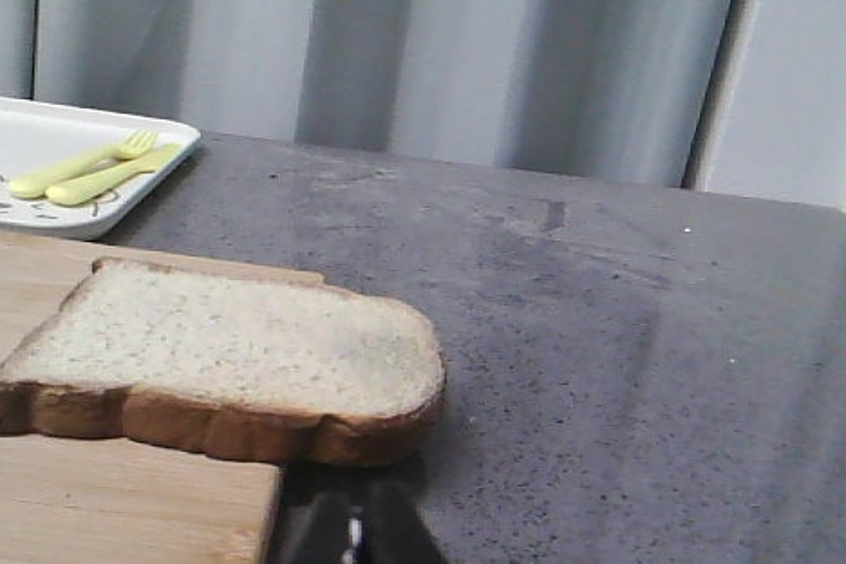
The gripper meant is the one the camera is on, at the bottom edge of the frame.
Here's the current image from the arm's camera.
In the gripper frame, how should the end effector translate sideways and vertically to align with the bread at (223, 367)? 46 millimeters to the left, 46 millimeters down
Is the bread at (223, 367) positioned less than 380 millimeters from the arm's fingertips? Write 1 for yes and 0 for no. 1
